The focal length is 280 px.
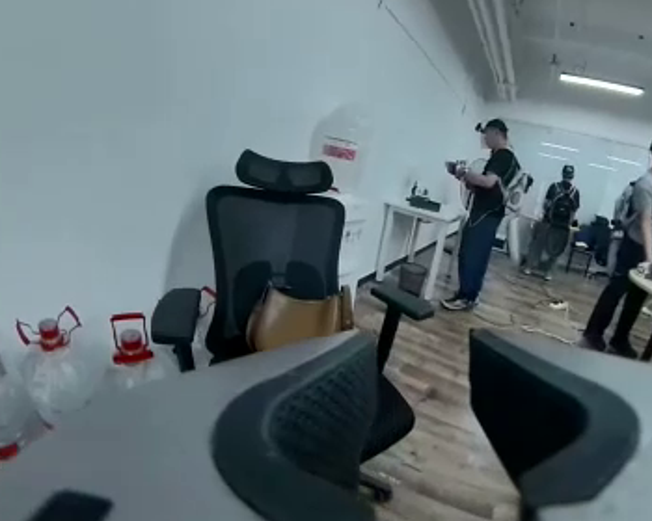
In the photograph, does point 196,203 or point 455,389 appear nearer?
point 196,203

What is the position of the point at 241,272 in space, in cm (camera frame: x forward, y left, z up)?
(102.9, 29.2, -4.6)

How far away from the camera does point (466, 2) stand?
2.138m

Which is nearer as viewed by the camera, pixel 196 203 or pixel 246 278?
pixel 246 278

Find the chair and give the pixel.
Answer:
[272, 250]

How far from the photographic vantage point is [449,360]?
1.677 metres

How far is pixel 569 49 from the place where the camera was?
238.3 cm

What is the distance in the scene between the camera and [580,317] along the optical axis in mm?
2142

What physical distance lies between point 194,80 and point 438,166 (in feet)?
9.699

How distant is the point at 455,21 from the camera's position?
83.57 inches

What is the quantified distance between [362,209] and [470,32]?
3208 millimetres

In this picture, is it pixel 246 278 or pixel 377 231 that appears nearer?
pixel 246 278

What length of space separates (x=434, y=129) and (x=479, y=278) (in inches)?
67.13

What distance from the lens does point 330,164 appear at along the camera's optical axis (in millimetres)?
1463

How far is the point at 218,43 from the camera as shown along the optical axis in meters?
0.910

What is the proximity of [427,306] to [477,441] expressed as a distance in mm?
894

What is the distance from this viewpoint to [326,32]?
3.991ft

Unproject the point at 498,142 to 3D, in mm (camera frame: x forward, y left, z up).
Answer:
(1940, -1442, 989)

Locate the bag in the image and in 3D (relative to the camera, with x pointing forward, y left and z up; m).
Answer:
(297, 317), at (0.962, 0.095, -0.183)
